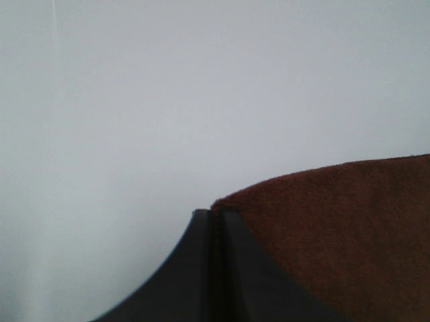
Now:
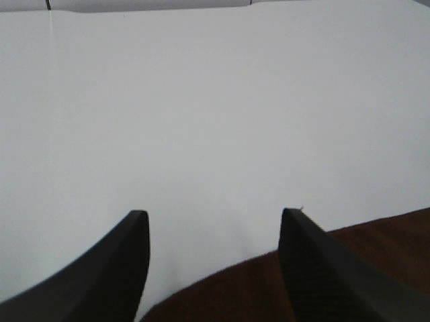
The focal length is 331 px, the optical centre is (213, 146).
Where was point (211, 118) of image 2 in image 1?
[215, 102]
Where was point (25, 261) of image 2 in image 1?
[24, 240]
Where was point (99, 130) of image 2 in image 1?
[100, 112]
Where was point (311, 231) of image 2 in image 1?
on the gripper
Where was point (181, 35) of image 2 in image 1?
[184, 19]
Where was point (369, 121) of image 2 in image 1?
[375, 108]
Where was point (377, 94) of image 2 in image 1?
[383, 81]
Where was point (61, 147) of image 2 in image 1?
[62, 128]
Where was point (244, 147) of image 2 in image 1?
[247, 132]
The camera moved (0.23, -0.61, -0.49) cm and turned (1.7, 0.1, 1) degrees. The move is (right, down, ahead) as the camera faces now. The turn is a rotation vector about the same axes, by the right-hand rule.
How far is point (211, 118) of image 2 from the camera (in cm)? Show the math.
Match in image 1: (215, 102)
Lens distortion: small
With the camera's turn undone = (215, 102) rotated by (-1.7, -0.1, -1) degrees = (214, 112)
Shift in y = 112 - 118 = -6 px, too small to triangulate
Estimated depth ≈ 38.1 cm
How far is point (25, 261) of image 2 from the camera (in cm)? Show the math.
Match in image 1: (24, 240)
Lens distortion: small
With the camera's turn undone = (24, 240) rotated by (-1.7, -0.1, -1) degrees = (23, 254)
Shift in y = 254 - 261 = -7 px, too small to triangulate
Estimated depth ≈ 23.5 cm
